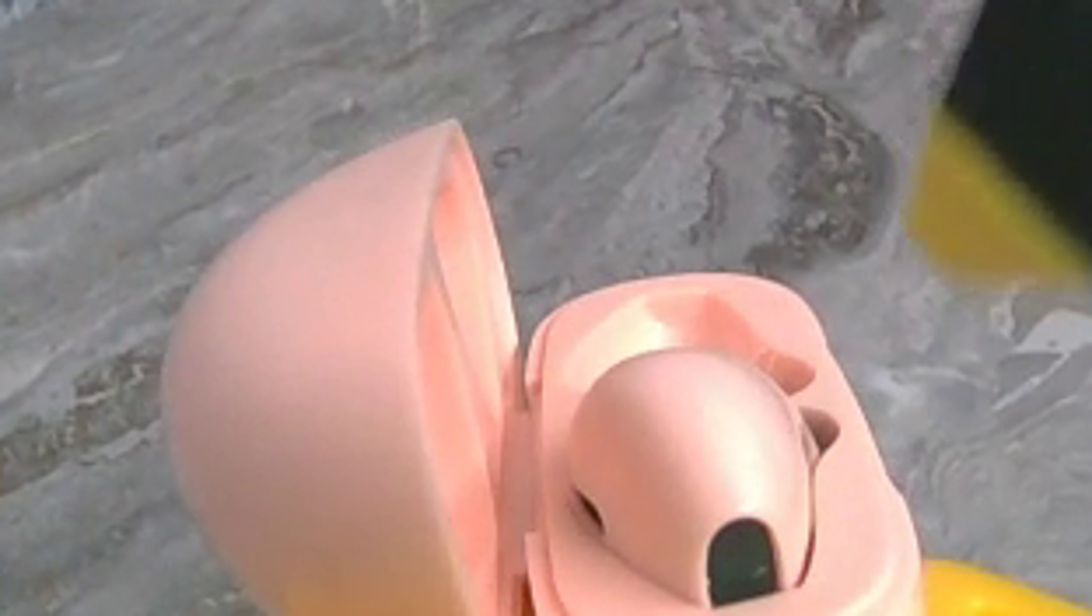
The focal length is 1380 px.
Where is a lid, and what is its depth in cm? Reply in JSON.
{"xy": [341, 355], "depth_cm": 6.7}
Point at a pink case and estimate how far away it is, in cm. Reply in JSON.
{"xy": [379, 477], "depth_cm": 6.6}
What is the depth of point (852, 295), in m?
0.514
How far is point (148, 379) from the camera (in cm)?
47.3
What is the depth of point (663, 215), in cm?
54.8
